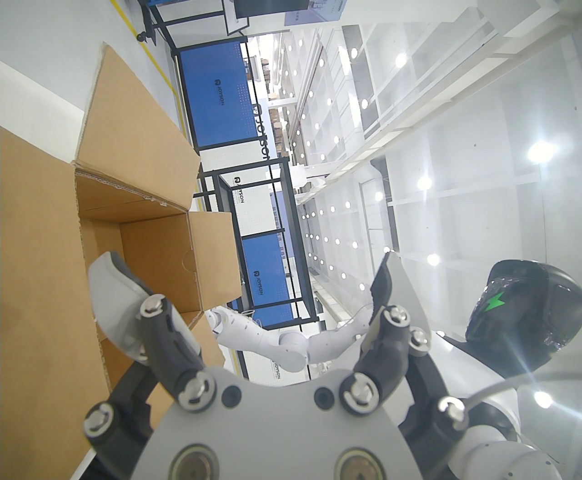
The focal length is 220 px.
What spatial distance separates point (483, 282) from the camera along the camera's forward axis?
360.6cm

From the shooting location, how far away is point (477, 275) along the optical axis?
366.6 centimetres

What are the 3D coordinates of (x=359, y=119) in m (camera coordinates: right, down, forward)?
(1.932, -2.950, 5.073)

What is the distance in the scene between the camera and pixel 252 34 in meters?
3.202

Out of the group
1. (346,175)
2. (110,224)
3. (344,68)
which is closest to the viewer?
(110,224)

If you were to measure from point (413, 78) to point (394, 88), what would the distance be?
15.52 inches

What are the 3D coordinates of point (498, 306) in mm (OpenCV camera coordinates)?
(470, 132, 433)

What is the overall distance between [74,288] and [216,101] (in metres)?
3.915

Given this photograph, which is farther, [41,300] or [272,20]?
[272,20]

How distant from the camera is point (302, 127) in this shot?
633.4 centimetres

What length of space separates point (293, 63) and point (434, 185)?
442.2 centimetres

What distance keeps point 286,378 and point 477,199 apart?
14.204 feet

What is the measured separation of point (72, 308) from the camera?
15.7 centimetres

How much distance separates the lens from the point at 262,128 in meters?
3.418

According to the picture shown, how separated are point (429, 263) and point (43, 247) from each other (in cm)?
533.0

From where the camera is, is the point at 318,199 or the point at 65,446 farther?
the point at 318,199

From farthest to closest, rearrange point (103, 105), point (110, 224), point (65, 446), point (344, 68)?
point (344, 68)
point (110, 224)
point (103, 105)
point (65, 446)

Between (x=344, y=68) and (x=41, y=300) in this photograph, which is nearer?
(x=41, y=300)

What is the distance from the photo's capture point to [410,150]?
14.421 feet

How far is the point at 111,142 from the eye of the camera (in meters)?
0.223

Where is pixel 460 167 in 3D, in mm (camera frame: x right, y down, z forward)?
(3241, -1351, 3705)

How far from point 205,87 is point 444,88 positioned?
12.920 ft

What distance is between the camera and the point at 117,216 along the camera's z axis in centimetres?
41.4
